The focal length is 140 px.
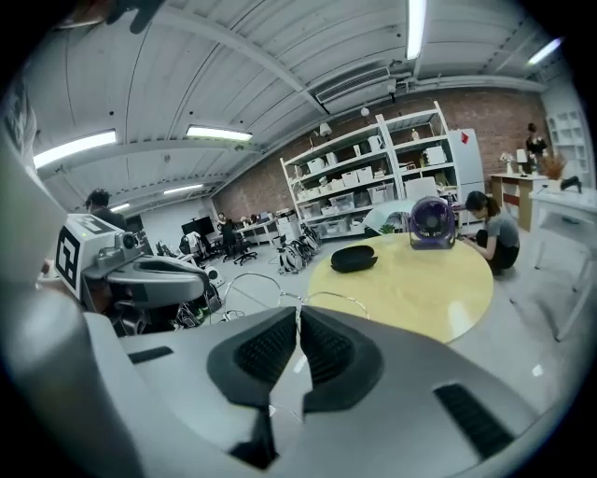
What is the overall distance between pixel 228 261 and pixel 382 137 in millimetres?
4598

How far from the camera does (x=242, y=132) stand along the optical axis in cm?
203.3

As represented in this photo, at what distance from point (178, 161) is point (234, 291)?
124.38 inches

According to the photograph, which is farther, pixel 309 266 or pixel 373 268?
pixel 309 266

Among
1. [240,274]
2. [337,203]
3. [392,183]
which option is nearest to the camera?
[392,183]

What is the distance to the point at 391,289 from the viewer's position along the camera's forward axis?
0.32 meters

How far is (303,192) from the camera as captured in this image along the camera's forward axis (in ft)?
9.12

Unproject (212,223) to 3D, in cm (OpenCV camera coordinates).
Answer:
(-358.0, -54.5, 531.6)

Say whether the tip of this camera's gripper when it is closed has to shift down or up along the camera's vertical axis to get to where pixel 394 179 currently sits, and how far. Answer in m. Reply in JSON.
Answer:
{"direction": "up", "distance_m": 0.969}

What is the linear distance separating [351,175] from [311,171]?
74.2cm

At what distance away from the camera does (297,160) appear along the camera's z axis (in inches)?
101.49

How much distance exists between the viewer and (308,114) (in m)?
2.51

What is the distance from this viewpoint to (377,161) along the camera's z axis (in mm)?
2325

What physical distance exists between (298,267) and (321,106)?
291.3cm

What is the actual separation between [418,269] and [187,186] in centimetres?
496.6

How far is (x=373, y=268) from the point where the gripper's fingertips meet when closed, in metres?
0.43

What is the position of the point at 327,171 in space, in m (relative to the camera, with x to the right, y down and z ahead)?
(0.560, -1.246, 2.514)

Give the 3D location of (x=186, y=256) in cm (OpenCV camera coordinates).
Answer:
(-215.7, 37.6, 227.8)

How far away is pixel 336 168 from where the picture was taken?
247.1cm

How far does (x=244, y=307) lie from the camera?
1602 millimetres

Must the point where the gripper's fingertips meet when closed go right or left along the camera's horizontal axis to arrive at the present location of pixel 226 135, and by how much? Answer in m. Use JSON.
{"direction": "left", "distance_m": 1.195}

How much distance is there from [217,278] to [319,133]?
3633mm

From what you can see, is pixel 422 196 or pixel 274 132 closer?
pixel 422 196

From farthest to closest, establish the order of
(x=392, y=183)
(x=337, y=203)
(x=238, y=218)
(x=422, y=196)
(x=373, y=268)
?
1. (x=238, y=218)
2. (x=337, y=203)
3. (x=392, y=183)
4. (x=422, y=196)
5. (x=373, y=268)

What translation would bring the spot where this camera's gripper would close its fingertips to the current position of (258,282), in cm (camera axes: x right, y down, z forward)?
(-63.2, 68.5, 206.5)

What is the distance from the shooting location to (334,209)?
2444mm

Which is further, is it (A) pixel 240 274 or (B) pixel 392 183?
(A) pixel 240 274
